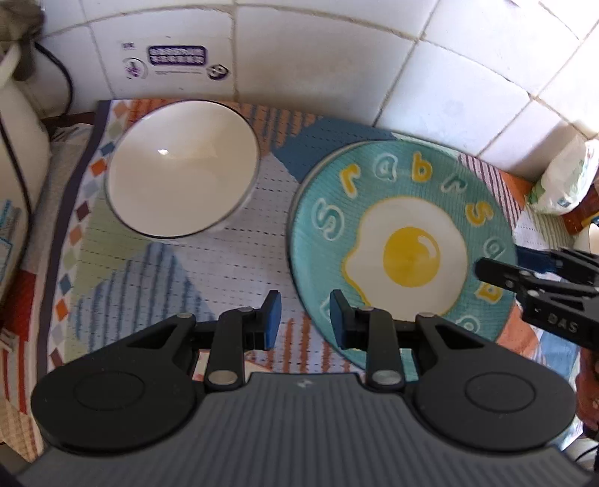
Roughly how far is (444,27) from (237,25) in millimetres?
170

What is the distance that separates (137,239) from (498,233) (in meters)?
0.309

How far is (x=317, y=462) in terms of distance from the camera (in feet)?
0.120

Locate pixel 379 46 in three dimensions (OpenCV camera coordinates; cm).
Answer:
(6.5, -15.6, 19.2)

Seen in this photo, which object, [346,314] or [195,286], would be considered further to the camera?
[195,286]

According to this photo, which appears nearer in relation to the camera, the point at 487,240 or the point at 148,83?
the point at 487,240

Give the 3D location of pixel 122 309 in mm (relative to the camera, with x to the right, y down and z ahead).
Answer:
(-147, 64, 189)

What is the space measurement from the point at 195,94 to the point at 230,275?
190 millimetres

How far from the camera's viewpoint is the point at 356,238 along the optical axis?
0.214 metres

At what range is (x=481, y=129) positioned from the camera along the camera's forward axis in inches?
10.16

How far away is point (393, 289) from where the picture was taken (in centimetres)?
20.3

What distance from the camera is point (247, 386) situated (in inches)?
2.25

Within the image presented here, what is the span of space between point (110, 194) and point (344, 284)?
0.181 meters

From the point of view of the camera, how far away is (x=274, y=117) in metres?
0.260

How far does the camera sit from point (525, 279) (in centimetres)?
14.1

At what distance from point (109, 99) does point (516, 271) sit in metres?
0.428

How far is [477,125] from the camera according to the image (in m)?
0.254

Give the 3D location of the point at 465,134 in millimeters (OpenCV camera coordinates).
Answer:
(191, -114, 271)

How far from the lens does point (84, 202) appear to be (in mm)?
208

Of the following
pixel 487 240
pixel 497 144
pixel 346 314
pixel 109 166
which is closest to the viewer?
pixel 346 314

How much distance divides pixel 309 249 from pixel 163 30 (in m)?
0.228

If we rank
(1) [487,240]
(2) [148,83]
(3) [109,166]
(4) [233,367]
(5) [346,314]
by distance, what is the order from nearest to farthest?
(4) [233,367]
(5) [346,314]
(3) [109,166]
(1) [487,240]
(2) [148,83]
